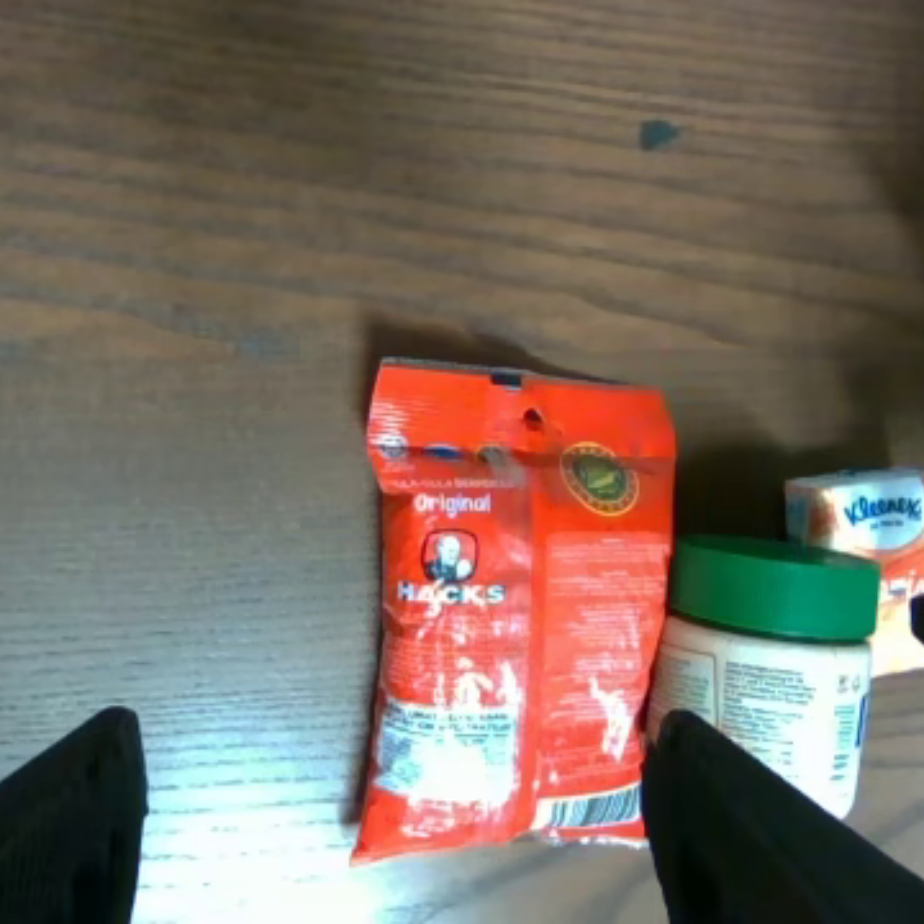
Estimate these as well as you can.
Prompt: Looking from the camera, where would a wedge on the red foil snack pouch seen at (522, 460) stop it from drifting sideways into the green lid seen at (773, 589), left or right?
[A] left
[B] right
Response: [B]

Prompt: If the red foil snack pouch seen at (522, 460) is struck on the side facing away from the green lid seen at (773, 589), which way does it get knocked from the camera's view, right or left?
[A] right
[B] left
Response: [A]

